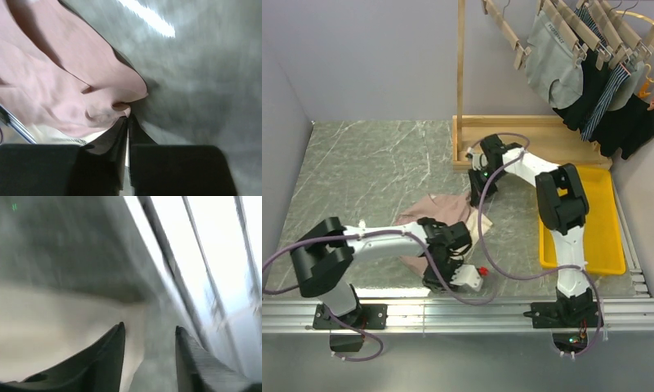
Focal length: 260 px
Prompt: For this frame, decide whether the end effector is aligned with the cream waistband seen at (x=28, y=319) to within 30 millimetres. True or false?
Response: false

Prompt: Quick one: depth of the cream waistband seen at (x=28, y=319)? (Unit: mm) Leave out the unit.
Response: 151

